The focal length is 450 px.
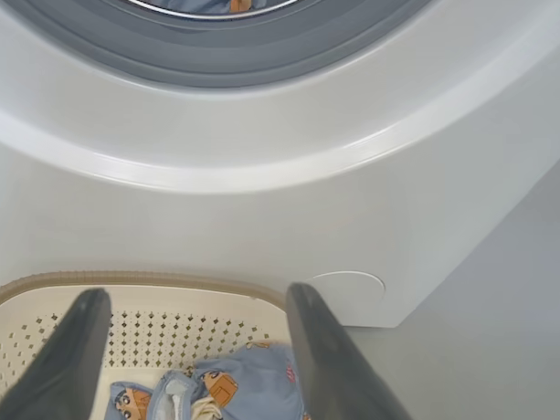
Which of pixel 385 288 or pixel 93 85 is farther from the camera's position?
pixel 385 288

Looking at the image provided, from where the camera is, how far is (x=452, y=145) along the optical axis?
0.34m

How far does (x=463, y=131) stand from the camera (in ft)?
1.10

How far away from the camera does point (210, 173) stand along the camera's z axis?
344mm

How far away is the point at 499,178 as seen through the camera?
380mm

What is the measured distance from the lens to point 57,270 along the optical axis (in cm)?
38.7

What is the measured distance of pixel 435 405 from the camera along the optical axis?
521 millimetres

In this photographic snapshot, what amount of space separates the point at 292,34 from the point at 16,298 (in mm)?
288

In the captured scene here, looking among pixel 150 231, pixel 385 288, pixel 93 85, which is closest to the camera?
pixel 93 85

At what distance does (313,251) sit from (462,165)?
0.14 meters

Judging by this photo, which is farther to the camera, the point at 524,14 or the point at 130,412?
the point at 130,412

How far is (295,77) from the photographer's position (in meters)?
0.30

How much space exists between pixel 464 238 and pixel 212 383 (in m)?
0.27

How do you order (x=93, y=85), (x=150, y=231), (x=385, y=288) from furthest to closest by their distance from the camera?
(x=385, y=288) → (x=150, y=231) → (x=93, y=85)

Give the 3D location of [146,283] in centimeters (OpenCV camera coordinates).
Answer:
(-11.6, 6.4, 37.8)

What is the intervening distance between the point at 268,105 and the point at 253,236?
0.12 m

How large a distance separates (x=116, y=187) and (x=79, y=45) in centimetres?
10.5

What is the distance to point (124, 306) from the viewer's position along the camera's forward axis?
385 mm

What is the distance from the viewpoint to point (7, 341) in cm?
34.7

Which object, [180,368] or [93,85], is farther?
[180,368]

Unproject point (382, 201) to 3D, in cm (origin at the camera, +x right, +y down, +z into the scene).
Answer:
(8.1, -0.7, 38.0)

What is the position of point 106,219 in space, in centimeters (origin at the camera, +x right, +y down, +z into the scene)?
(-14.0, 0.8, 34.7)

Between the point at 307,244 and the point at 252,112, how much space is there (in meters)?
0.14
